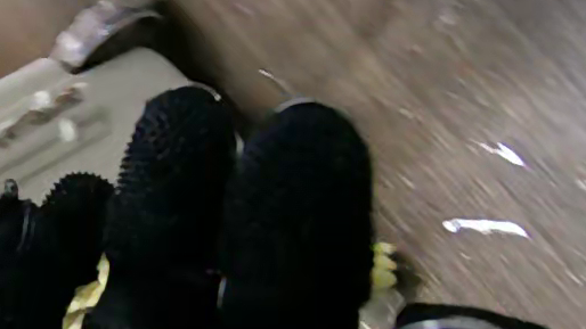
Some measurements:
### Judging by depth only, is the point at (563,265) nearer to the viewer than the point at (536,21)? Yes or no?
No.

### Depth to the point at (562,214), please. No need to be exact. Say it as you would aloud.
Twenty-two centimetres.

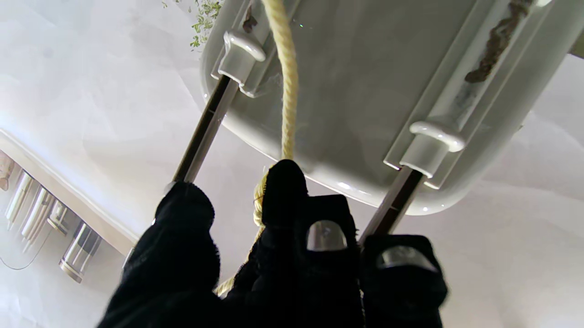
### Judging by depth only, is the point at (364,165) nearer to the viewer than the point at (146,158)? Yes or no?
Yes.

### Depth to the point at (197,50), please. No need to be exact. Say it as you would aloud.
Forty-one centimetres.

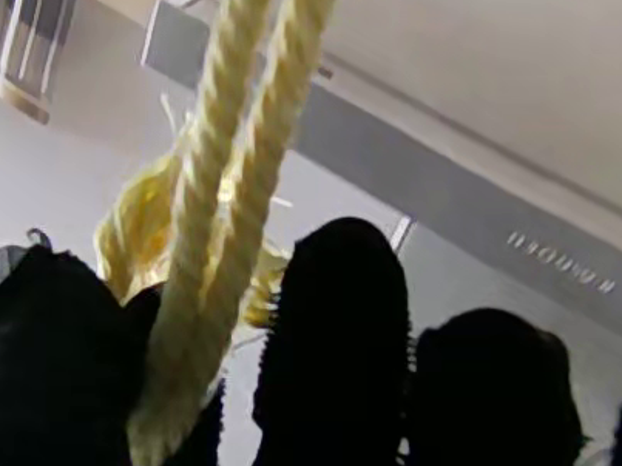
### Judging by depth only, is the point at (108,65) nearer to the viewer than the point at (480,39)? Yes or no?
No.

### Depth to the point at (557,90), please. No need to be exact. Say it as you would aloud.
Forty centimetres.

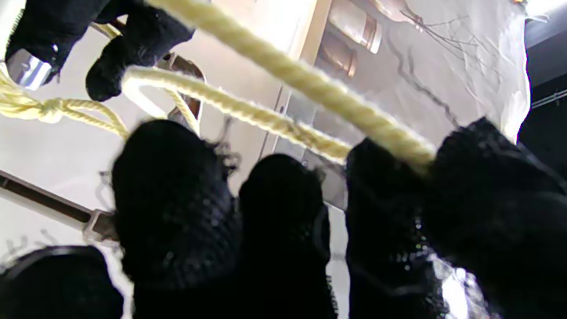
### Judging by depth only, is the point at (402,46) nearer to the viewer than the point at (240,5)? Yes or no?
No.

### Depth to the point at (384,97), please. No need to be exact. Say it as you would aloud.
Seventy-four centimetres.

